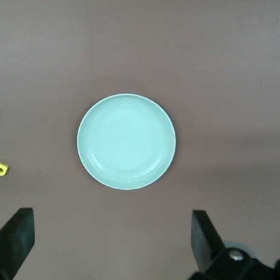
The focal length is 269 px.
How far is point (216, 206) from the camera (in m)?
0.583
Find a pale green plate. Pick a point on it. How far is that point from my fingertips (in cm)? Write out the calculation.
Where the fingertips would meet: pixel (115, 215), depth ≈ 16.4 cm
Pale green plate: pixel (126, 141), depth ≈ 56.0 cm
Ahead = object depth - fingertip depth = 56.0 - 16.4 = 39.6 cm
Right of the fingertips ≈ -0.2 cm
Down from the fingertips ≈ -1.1 cm
Distance = √(ahead² + right² + down²) = √(39.6² + (-0.2)² + (-1.1)²) = 39.6 cm
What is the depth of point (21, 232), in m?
0.133
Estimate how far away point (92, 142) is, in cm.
55.8
